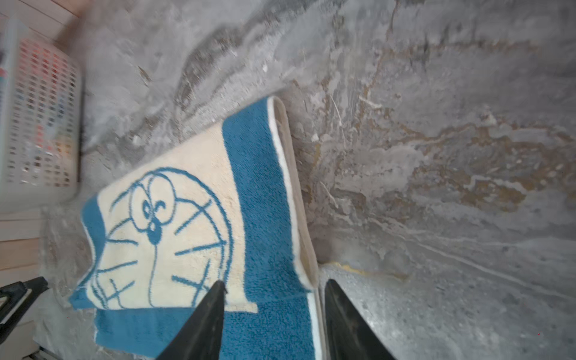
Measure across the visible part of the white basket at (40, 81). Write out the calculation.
Actual size ≈ 28.5 cm
Edge pixels: (40, 41), (40, 204)
Size in pixels = 204 − 41 = 163 px
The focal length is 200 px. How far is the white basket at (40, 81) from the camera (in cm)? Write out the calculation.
Depth = focal length × actual size ÷ size in pixels = 200 × 28.5 ÷ 163 = 35.0 cm
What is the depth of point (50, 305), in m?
0.437
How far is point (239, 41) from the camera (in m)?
0.214
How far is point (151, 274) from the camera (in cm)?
21.6
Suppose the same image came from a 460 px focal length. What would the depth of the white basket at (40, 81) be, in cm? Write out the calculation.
Depth = focal length × actual size ÷ size in pixels = 460 × 28.5 ÷ 163 = 80.4 cm
